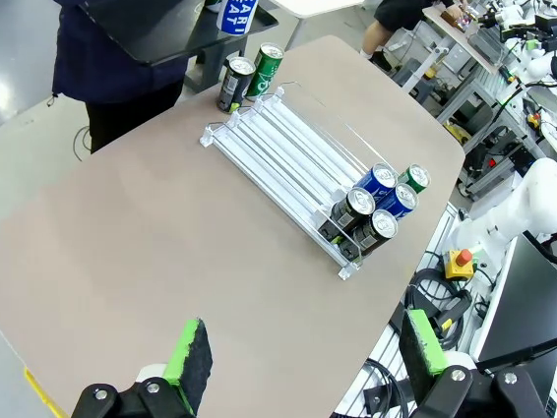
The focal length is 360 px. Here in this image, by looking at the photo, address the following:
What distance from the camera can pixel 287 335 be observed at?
21.52 inches

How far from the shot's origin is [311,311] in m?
0.582

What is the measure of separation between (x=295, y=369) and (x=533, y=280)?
3.119 feet

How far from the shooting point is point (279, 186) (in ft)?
2.221

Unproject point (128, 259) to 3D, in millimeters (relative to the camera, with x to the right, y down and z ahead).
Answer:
(-231, 76, 512)

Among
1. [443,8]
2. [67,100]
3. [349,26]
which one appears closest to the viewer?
[67,100]

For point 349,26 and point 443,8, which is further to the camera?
point 349,26

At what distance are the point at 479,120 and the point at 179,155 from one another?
268.6 cm

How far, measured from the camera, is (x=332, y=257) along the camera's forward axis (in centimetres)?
65.0

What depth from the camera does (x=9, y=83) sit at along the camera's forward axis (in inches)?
60.54

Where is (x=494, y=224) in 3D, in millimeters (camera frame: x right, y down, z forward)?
(612, 40, 883)

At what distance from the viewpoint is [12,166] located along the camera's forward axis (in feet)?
4.422

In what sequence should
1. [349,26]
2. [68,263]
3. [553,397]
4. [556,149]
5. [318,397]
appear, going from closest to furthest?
1. [68,263]
2. [318,397]
3. [553,397]
4. [556,149]
5. [349,26]

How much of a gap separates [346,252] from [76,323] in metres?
0.473

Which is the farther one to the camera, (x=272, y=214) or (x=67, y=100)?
(x=67, y=100)

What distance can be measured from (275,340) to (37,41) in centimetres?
234.6

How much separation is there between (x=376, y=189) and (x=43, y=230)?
56.0cm

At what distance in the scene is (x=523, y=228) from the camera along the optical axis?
0.833 m

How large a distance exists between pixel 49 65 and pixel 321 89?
1.761 m

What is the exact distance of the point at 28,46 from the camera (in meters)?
1.697

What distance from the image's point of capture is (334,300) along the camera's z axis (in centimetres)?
60.9

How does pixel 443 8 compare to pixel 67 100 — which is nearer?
pixel 67 100

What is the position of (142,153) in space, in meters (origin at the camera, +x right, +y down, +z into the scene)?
(-0.246, -0.101, 0.608)
